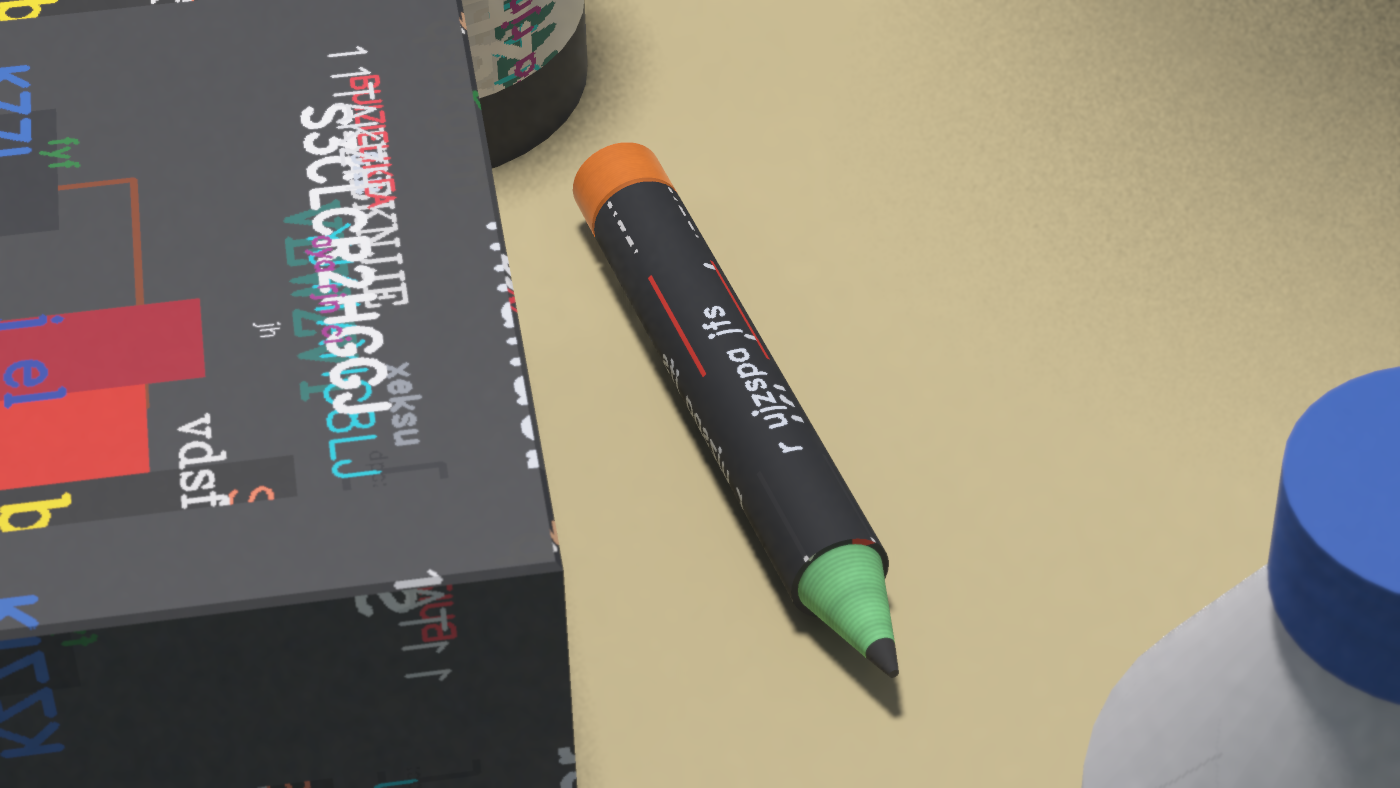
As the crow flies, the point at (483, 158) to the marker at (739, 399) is 76 millimeters.
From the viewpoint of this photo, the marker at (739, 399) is 475 millimeters away.
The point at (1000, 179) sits 534 millimeters from the camera.
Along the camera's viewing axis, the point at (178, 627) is 358 millimeters out.
